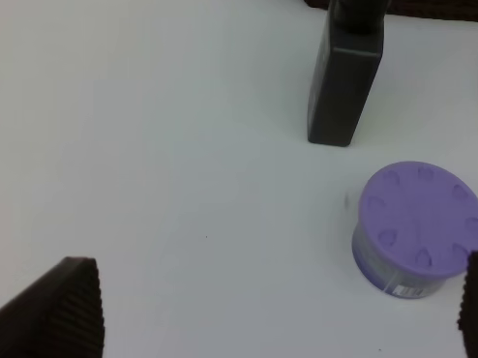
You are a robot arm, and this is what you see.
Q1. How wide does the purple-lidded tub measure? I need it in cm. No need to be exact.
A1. I'd estimate 8 centimetres.

